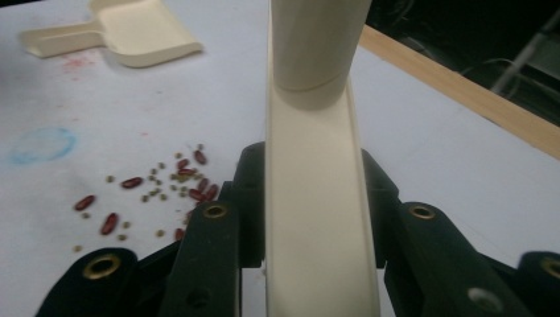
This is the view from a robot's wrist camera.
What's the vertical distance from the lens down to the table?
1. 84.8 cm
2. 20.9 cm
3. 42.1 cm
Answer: 2
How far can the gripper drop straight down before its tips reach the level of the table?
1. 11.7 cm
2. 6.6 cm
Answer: 1
